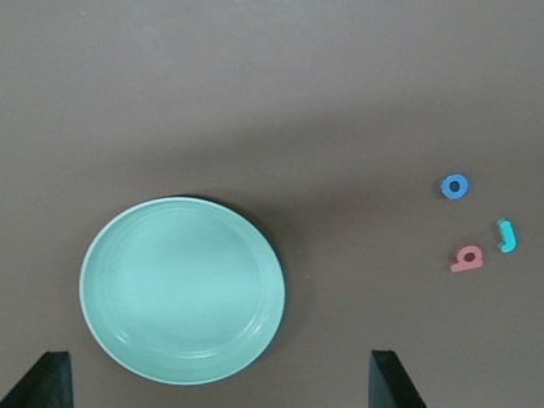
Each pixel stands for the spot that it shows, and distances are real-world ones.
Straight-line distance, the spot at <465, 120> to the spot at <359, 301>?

About 21 centimetres.

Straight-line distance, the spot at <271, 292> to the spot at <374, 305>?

About 11 centimetres.

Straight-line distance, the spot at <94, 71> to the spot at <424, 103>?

About 31 centimetres.

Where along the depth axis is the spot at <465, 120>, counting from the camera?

About 48 centimetres.

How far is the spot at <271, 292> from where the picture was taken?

About 50 centimetres.

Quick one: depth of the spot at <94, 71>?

About 45 centimetres.

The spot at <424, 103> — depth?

About 47 centimetres.

